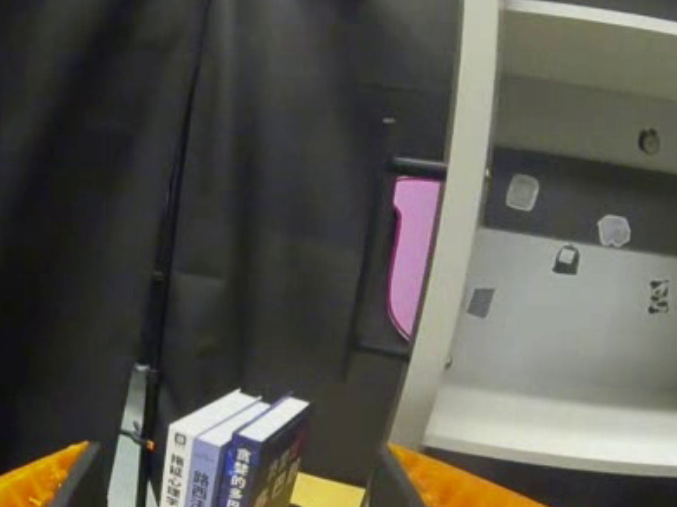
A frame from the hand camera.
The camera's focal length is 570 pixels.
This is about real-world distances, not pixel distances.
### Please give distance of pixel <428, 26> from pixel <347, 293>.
Just about 45.3 cm.

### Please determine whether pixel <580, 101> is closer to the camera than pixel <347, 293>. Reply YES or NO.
YES

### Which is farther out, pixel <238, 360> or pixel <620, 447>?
Pixel <238, 360> is the farther one.

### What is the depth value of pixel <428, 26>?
That's 71.9 cm.

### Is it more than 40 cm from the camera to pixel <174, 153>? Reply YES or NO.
YES

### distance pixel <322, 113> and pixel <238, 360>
Around 45.5 cm, point to point.

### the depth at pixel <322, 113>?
Approximately 77.4 cm.

